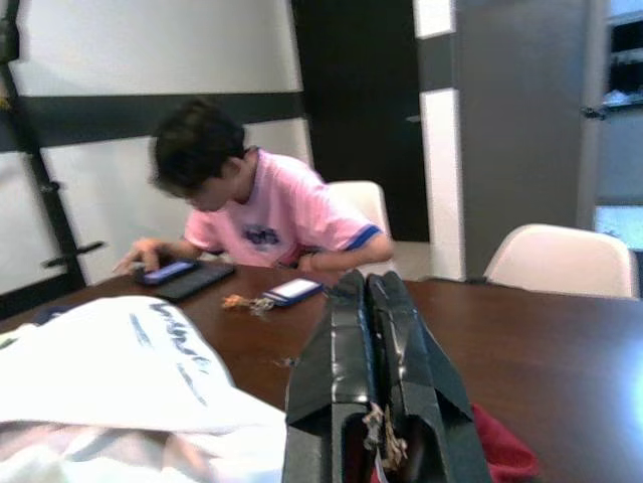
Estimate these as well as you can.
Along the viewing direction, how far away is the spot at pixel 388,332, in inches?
The spot at pixel 388,332 has a depth from the camera of 3.1 in.

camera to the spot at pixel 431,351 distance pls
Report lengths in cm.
The spot at pixel 431,351 appears at a camera distance of 7.6 cm.

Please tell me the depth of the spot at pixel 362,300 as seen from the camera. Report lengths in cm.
The spot at pixel 362,300 has a depth from the camera of 8.8 cm.

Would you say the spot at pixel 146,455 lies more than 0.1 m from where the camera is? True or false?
true

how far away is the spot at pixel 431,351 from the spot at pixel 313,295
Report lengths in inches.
The distance separating the spot at pixel 313,295 and the spot at pixel 431,351 is roughly 24.4 in.

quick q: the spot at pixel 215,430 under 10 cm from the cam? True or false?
false

